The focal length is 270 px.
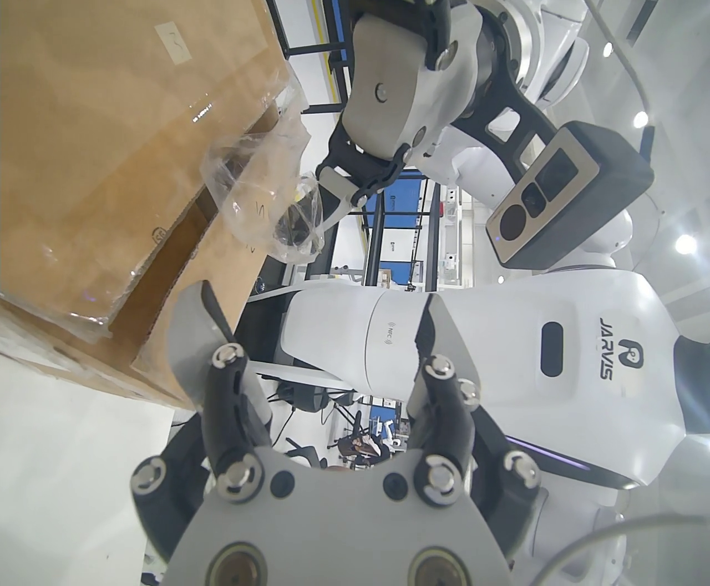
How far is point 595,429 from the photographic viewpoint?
281 millimetres

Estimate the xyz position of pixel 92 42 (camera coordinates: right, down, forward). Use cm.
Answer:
(-10.8, -11.2, 9.9)

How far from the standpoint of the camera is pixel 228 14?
0.18m

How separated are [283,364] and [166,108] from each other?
0.54m

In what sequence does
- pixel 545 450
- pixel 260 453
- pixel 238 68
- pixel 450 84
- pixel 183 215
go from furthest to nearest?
pixel 545 450
pixel 238 68
pixel 183 215
pixel 450 84
pixel 260 453

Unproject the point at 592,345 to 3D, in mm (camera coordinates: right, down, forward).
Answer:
(296, 56, 294)

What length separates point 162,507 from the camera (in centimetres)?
6.2

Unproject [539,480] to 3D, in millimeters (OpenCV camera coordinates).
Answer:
(52, 48, 65)

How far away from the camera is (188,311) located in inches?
3.57

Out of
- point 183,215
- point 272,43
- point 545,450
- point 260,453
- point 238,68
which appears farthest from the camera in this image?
point 545,450

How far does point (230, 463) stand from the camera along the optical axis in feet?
0.20

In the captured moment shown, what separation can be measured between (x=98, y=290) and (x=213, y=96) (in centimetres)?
14.6

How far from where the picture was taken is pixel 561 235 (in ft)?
0.39

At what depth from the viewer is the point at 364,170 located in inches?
5.86

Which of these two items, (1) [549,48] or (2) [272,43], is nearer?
(1) [549,48]

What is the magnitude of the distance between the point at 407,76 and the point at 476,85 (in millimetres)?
59

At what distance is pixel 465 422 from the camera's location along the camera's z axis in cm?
7.1

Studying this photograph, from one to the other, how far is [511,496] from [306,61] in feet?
9.56

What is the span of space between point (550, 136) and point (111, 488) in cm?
51.9

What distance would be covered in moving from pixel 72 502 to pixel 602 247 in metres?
0.77

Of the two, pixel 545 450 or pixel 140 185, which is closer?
pixel 140 185

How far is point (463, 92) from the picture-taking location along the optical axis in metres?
0.14

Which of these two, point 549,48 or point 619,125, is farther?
point 619,125
